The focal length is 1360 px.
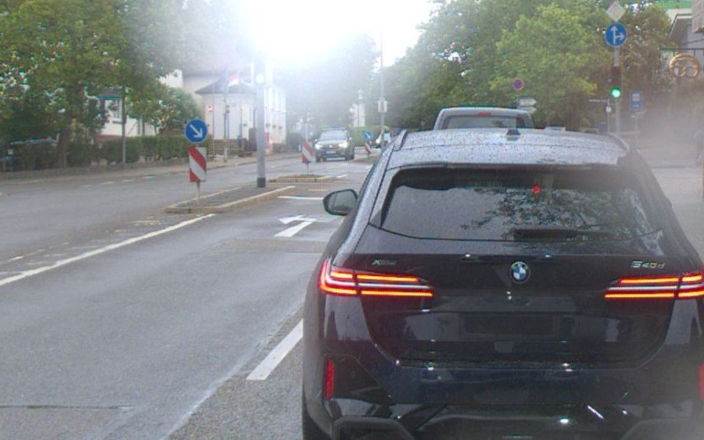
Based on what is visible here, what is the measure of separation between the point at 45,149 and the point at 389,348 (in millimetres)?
55388

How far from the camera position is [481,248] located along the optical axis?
17.9 feet

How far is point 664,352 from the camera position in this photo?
541cm

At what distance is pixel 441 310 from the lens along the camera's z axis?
544 cm

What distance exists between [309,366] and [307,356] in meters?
0.05

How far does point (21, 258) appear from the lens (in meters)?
16.5

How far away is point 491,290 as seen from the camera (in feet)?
17.8

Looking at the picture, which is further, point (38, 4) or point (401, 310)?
point (38, 4)

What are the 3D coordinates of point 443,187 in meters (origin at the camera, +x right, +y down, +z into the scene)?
(0.38, -0.13, 5.56)

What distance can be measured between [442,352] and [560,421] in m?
0.54

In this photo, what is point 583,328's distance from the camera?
212 inches

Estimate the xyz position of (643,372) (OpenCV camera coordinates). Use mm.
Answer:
(1159, 581, 5354)

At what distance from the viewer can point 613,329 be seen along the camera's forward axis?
215 inches

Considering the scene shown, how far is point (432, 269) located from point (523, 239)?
1.27 ft

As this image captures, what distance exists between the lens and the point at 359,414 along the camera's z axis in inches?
216

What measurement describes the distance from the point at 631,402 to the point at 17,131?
180ft

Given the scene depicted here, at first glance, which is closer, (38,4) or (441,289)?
(441,289)

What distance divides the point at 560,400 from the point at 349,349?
87 cm

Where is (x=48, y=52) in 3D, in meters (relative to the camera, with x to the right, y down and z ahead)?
(-12.09, -6.45, 56.02)

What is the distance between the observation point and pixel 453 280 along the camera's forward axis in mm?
5447
